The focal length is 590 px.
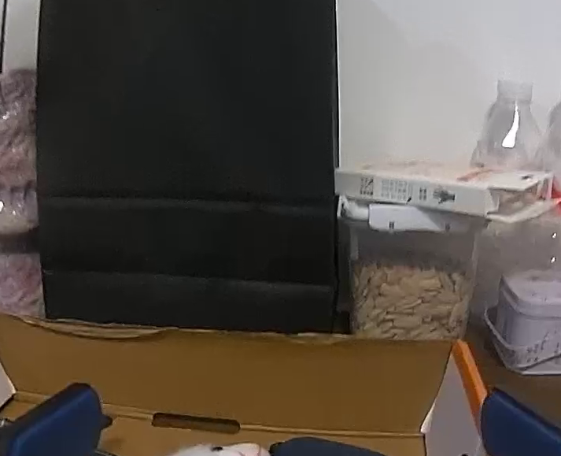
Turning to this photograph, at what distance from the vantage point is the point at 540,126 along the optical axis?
19.74 inches

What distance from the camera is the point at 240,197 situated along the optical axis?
0.442m

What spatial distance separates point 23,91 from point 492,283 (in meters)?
0.439

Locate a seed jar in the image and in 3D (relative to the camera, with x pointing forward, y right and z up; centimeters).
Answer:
(411, 283), at (44.9, 10.2, -4.3)

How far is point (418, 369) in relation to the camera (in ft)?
1.091

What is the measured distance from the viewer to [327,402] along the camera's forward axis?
347 millimetres

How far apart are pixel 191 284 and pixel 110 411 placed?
0.129m

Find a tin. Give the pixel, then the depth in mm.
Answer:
(560, 334), 407 mm

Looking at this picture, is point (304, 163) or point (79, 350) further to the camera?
point (304, 163)

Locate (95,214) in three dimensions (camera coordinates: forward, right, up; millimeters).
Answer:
(465, -152, 12)

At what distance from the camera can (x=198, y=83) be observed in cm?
42.9

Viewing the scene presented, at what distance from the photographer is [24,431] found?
95 mm

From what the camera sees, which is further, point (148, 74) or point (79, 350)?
point (148, 74)

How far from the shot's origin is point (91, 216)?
46.6 cm

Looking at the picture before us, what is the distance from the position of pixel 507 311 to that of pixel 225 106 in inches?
10.65

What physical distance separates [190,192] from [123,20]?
14.7 centimetres

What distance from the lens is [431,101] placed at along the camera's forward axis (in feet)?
1.684

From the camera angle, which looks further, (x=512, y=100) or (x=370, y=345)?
(x=512, y=100)

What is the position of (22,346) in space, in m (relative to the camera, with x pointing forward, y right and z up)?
(0.369, -0.177, -0.079)
